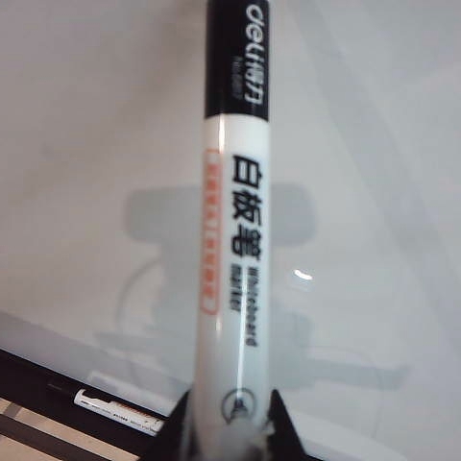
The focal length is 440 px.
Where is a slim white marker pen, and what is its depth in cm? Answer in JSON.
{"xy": [229, 402], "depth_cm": 8.7}
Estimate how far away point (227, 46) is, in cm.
9.3
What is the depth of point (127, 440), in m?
0.403
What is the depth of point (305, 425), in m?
0.309
